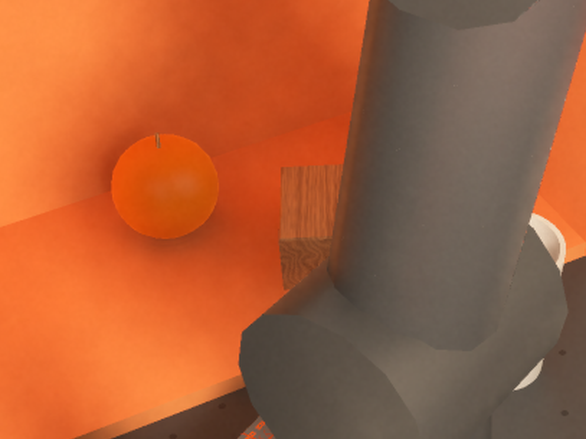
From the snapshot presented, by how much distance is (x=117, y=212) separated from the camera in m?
0.97

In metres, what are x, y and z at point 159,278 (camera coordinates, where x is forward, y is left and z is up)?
(0.916, 0.080, -0.035)

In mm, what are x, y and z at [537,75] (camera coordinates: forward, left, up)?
(469, -75, 44)

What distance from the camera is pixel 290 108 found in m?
1.01

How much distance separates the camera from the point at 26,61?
0.91m

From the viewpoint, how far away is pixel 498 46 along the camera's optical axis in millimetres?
456

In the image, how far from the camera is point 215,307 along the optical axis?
0.89 meters

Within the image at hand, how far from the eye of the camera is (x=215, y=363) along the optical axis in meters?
0.86

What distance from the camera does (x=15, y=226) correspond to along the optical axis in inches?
37.97

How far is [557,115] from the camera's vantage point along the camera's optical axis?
0.50 m

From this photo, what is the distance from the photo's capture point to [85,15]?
90.7 centimetres
